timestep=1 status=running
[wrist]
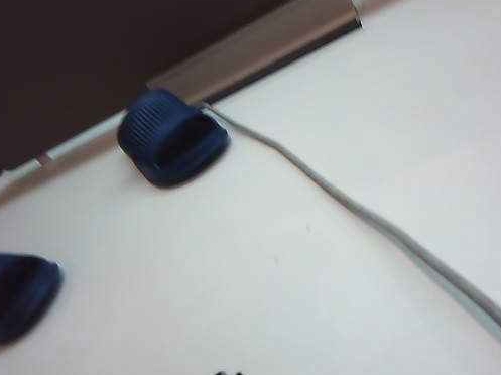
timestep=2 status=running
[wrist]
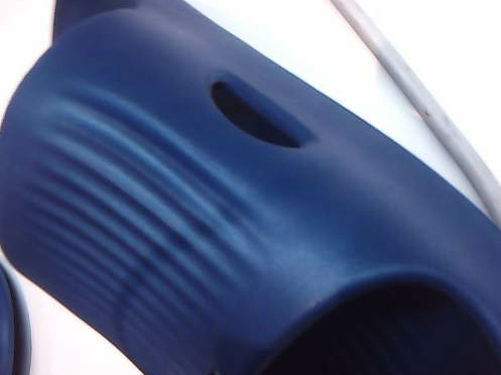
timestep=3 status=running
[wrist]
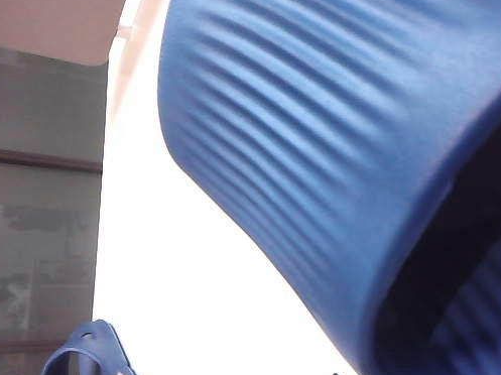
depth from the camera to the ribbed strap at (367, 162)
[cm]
8.5 centimeters
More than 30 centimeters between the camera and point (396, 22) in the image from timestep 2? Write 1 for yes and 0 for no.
0
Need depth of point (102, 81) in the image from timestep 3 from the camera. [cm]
322.6 centimeters
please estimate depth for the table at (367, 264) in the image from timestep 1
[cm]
32.0 centimeters
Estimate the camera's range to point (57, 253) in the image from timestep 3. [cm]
275.3 centimeters
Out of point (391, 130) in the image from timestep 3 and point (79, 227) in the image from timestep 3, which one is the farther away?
point (79, 227) in the image from timestep 3
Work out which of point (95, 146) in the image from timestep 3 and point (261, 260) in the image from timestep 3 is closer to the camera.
point (261, 260) in the image from timestep 3
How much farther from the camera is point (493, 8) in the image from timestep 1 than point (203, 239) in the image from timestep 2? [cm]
37.6 centimeters
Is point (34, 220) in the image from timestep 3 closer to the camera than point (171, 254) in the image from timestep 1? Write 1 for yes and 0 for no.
0
